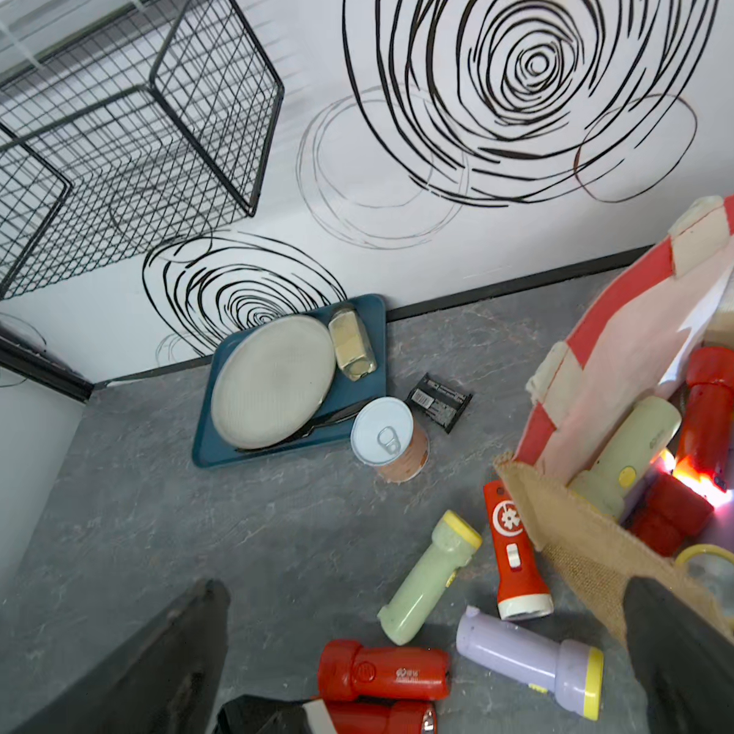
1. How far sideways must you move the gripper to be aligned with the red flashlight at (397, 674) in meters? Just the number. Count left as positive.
0.03
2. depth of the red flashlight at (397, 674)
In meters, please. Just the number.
0.36
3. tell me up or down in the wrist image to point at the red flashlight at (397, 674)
down
